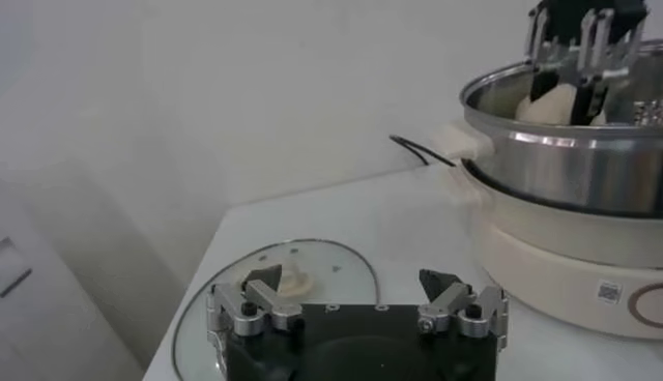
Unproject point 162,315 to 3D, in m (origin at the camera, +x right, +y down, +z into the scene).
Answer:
(-0.473, 0.341, 0.936)

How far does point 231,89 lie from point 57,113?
1.164 ft

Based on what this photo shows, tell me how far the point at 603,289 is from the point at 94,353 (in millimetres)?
882

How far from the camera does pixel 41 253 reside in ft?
2.093

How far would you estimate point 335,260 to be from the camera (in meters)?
0.516

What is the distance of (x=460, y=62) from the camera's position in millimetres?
635

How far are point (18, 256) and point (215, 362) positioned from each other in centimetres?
46.8

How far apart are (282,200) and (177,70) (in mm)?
324

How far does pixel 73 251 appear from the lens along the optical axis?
82.7 centimetres

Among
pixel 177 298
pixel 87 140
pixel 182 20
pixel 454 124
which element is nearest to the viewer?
pixel 454 124

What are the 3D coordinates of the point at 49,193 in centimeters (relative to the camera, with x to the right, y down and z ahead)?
(-63.3, 0.3, 75.3)

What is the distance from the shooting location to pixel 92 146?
703 millimetres

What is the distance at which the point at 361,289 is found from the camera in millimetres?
451

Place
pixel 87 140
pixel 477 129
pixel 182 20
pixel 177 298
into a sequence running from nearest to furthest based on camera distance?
pixel 477 129 < pixel 182 20 < pixel 87 140 < pixel 177 298

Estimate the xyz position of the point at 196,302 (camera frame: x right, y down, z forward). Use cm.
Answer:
(-20.3, 16.5, 50.4)

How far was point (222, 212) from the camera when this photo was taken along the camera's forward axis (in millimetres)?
784

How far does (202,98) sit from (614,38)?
62.2 cm

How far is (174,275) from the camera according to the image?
871mm

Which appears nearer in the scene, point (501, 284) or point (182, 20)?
point (501, 284)

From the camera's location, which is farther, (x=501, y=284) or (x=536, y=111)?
(x=501, y=284)

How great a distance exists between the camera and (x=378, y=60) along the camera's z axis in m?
0.632

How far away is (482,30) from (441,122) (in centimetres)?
17.7

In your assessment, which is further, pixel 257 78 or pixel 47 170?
pixel 47 170
